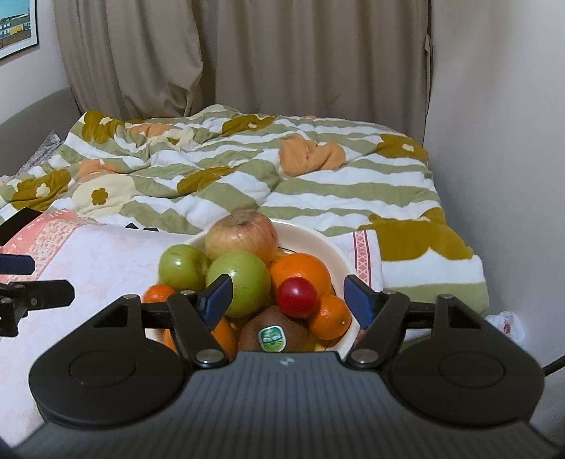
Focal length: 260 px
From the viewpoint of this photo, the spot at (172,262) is 22 cm away.
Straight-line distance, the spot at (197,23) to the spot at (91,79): 81 cm.
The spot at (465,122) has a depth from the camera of 71 cm.
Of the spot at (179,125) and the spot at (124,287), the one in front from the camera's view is the spot at (124,287).
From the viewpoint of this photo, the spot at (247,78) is 124 cm away.
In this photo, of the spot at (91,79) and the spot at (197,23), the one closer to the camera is the spot at (197,23).
